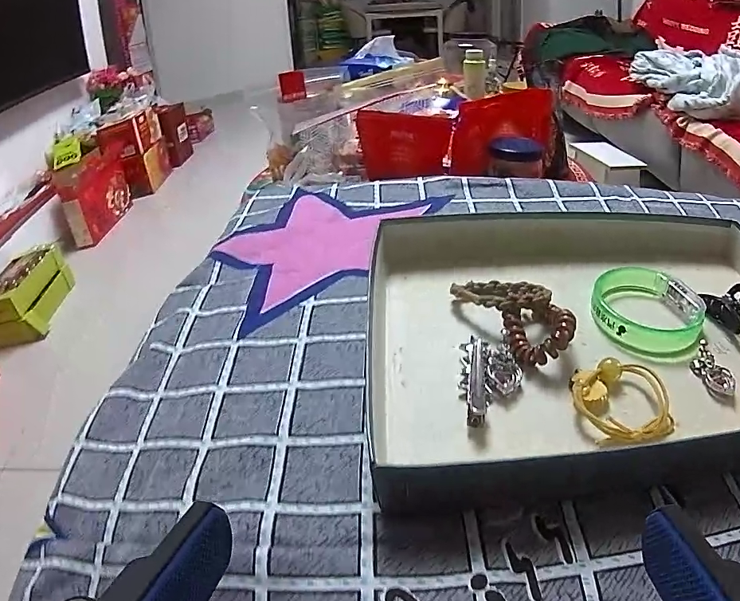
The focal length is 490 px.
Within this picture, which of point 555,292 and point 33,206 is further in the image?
point 33,206

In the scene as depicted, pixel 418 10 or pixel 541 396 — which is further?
pixel 418 10

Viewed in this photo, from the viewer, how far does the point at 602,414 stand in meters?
0.216

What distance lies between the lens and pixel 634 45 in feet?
7.593

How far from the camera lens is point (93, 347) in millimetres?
1311

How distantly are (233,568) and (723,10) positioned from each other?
2701 millimetres

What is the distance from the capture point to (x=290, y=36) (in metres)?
4.156

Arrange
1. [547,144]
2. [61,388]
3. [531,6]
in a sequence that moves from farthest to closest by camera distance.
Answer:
[531,6] > [61,388] > [547,144]

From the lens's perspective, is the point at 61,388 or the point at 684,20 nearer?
the point at 61,388

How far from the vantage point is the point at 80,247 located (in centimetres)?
193.6

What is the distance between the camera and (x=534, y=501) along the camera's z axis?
18.3 centimetres

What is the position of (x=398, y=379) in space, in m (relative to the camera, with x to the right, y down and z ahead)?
(0.015, 0.041, 0.257)

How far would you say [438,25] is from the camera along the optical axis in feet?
16.230

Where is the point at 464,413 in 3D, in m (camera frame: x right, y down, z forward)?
(0.046, 0.055, 0.232)

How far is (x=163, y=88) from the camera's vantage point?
13.878 ft

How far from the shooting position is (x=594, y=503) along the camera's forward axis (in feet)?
0.587

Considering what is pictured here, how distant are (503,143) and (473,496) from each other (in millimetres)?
702

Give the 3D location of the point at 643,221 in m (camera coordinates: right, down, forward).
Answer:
(0.204, -0.066, 0.329)

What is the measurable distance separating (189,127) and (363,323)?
3.083 metres

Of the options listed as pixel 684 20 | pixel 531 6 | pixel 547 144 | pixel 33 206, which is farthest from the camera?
pixel 531 6

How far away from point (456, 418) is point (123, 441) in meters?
0.183

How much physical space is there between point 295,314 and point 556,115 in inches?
32.63

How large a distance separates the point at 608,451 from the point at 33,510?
1.162m
